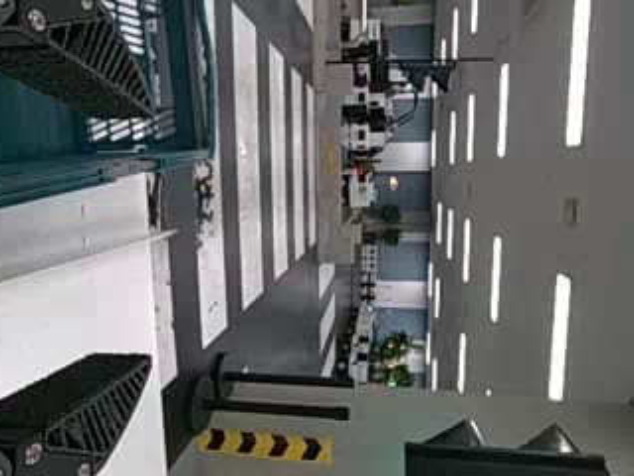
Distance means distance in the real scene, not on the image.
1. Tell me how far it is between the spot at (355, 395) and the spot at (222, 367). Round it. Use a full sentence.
Taking depth into account, the spot at (355, 395) and the spot at (222, 367) are 0.9 metres apart.
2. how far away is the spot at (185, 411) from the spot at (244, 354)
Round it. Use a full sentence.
The Euclidean distance from the spot at (244, 354) to the spot at (185, 411) measures 1.0 metres.
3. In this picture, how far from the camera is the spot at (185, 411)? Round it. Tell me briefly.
The camera depth at the spot at (185, 411) is 2.4 metres.
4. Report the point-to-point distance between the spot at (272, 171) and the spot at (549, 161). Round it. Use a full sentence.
The actual distance between the spot at (272, 171) and the spot at (549, 161) is close to 2.7 metres.
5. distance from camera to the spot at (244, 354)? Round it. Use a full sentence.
The range from the camera to the spot at (244, 354) is 3.3 metres.
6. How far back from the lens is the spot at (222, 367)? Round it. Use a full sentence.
The camera is separated from the spot at (222, 367) by 2.8 metres.
